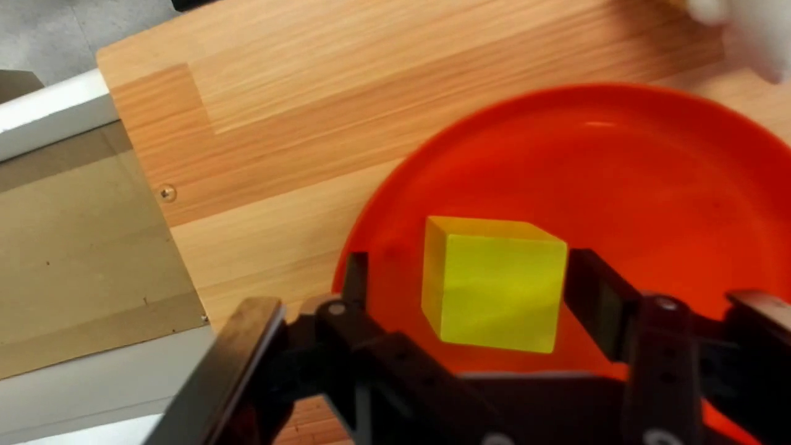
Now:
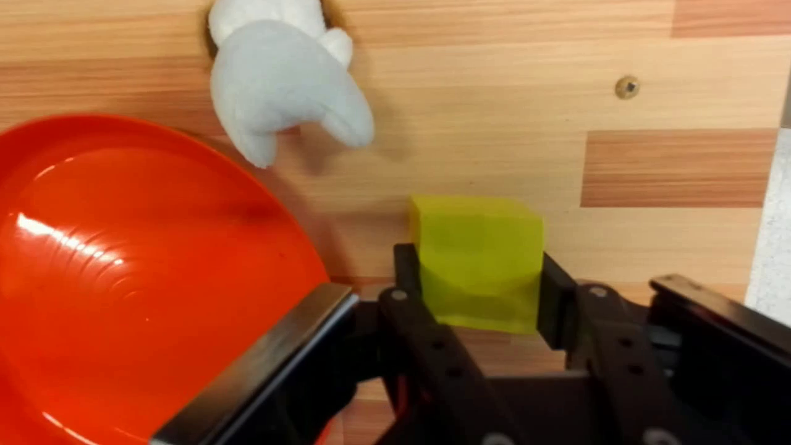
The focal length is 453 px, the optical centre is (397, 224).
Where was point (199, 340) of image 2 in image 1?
hidden
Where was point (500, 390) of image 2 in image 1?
on the gripper
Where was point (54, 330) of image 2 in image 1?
hidden
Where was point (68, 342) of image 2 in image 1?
hidden
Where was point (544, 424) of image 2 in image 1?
on the gripper
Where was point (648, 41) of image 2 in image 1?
out of view
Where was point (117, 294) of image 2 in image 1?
hidden
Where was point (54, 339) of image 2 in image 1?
hidden
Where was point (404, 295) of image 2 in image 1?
on the gripper
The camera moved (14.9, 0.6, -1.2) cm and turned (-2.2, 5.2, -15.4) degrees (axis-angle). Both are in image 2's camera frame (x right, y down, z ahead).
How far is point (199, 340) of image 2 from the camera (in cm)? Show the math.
Match in image 1: hidden, so can't triangulate
Depth ≈ 21.8 cm
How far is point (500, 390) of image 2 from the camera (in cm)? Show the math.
Match in image 1: it moves with the camera, so can't triangulate
Depth ≈ 9.0 cm
